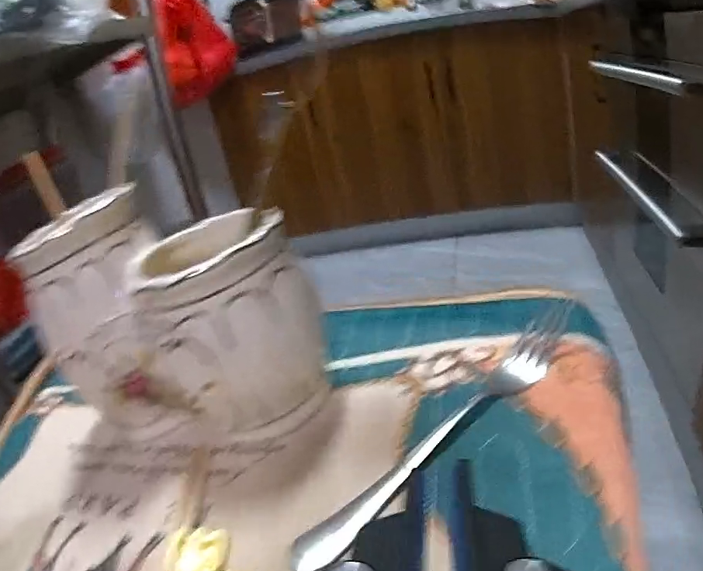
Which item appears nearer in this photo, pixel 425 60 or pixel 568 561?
pixel 568 561

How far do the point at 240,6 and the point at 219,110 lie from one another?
1.331 feet

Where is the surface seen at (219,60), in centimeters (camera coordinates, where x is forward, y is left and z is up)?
(136.0, 44.0, 71.6)

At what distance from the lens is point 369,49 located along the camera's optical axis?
140.9cm

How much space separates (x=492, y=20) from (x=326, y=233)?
3.089ft

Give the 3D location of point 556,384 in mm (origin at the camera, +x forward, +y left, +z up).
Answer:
(206, -96, -45)

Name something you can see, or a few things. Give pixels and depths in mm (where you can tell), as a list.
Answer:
- metal shelf rack (13, 68)
- holder (192, 324): 197 mm

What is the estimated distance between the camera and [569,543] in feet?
0.44

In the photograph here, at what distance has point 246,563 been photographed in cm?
16.7

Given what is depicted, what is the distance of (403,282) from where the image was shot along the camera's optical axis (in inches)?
57.88

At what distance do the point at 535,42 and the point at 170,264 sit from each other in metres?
1.43

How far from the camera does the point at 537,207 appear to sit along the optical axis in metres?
1.54

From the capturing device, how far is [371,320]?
0.30 meters

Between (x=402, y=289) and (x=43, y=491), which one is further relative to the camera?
(x=402, y=289)

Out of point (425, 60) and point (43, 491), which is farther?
point (425, 60)

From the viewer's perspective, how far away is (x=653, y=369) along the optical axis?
2.599ft

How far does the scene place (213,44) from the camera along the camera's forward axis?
1.34 metres

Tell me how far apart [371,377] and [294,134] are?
4.870 ft
